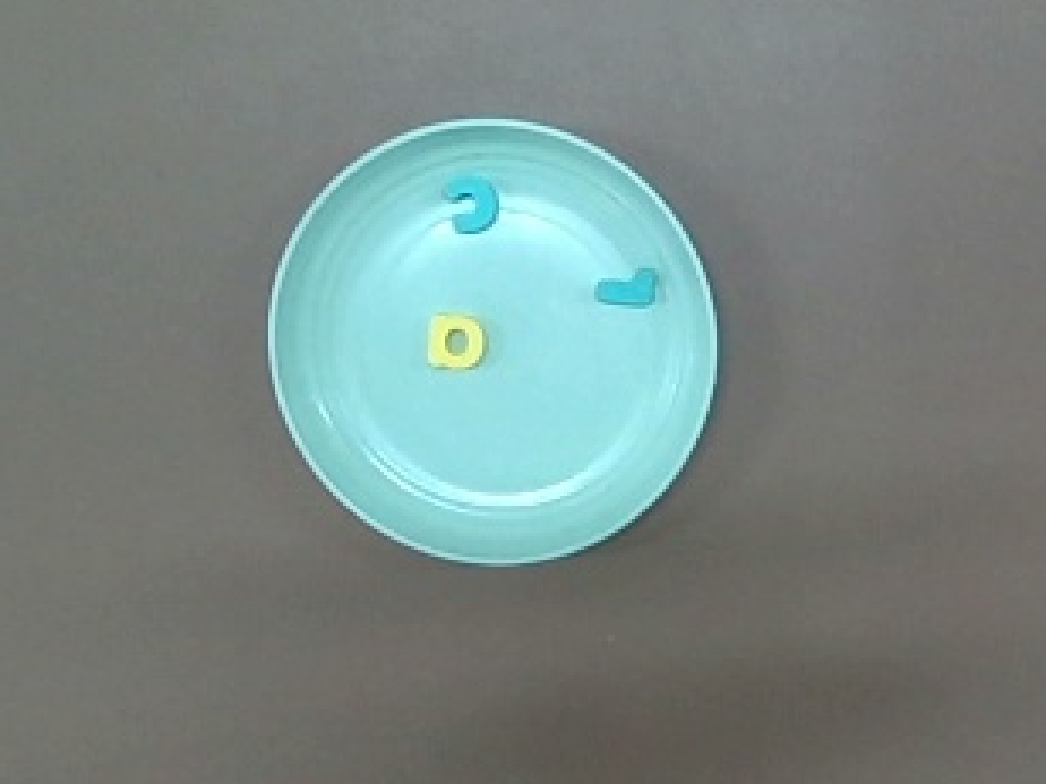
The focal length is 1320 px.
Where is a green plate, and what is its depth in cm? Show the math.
Pixel: (545, 473)
Edges: (269, 342), (718, 342)
Apparent span = 718 - 269 = 449 px
Physical span ≈ 19.8 cm
Depth = focal length * physical span / apparent span = 1320 * 19.8 / 449 = 58.2 cm
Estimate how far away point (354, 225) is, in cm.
58.1
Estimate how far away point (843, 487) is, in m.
0.629
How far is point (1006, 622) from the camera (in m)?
0.648
